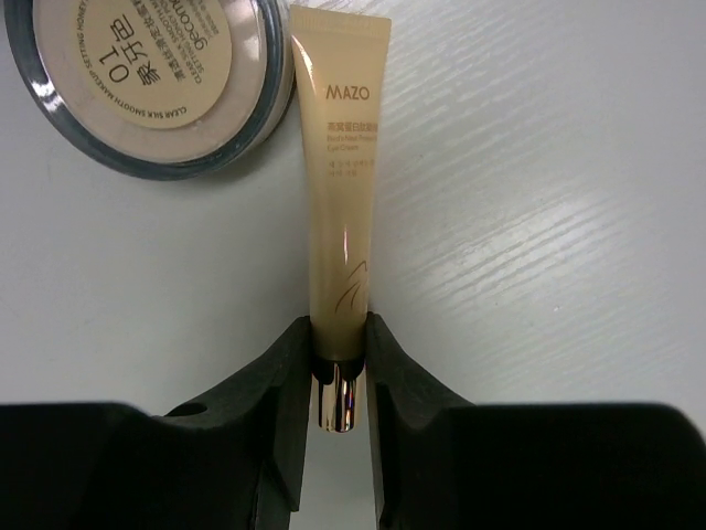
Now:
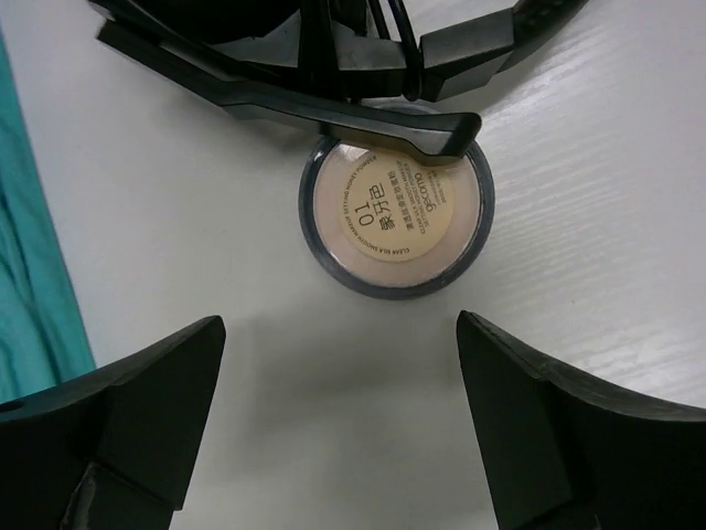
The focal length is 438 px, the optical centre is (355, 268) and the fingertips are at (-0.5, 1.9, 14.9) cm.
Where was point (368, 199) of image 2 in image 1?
[113, 41]
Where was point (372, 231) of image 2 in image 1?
[131, 88]
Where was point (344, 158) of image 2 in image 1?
out of view
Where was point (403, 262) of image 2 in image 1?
[183, 127]
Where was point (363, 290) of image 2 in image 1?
[142, 172]
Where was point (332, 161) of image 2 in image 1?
out of view
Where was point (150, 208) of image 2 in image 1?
out of view
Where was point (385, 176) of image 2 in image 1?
[127, 3]
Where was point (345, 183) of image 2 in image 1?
[75, 21]
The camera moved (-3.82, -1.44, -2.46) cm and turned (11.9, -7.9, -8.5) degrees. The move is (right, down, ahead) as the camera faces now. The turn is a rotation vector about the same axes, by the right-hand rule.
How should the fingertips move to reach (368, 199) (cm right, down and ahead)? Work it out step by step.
Same point in image 1: (113, 41)
Lens distortion: small
With the camera's turn undone = (113, 41) rotated by (-11.9, 7.9, 8.5) degrees = (227, 131)
Parallax in x = 227 - 368 = -141 px
Pixels from centre = 227 - 355 = -128 px
Depth = (focal length · move right - pixels from centre · move ahead) / parallax = (438 · (-3.82) - (-128) · (-2.46)) / (-141) = (-1673.16 - 314.88) / (-141) = -1988.04 / (-141) = 14.1 cm
Right of the camera = (x - centre x) · depth / focal length = (368 - 355) · 14.1 / 438 = 0.4 cm
Down from the camera = (y - centre y) · depth / focal length = (199 - 268) · 14.1 / 438 = -2.2 cm
Offset = (right, down, depth) - fingertips = (0.4, -2.2, 14.1) - (-0.5, 1.9, 14.9) = (0.9, -4.1, -0.8) cm
Between the fingers? no
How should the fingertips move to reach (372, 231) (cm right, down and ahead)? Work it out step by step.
Same point in image 1: (131, 88)
Lens distortion: small
With the camera's turn undone = (131, 88) rotated by (-11.9, 7.9, 8.5) degrees = (233, 171)
Parallax in x = 233 - 372 = -139 px
Pixels from centre = 233 - 355 = -122 px
Depth = (focal length · move right - pixels from centre · move ahead) / parallax = (438 · (-3.82) - (-122) · (-2.46)) / (-139) = (-1673.16 - 300.12) / (-139) = -1973.28 / (-139) = 14.2 cm
Right of the camera = (x - centre x) · depth / focal length = (372 - 355) · 14.2 / 438 = 0.6 cm
Down from the camera = (y - centre y) · depth / focal length = (231 - 268) · 14.2 / 438 = -1.2 cm
Offset = (right, down, depth) - fingertips = (0.6, -1.2, 14.2) - (-0.5, 1.9, 14.9) = (1.1, -3.1, -0.7) cm
Between the fingers? no
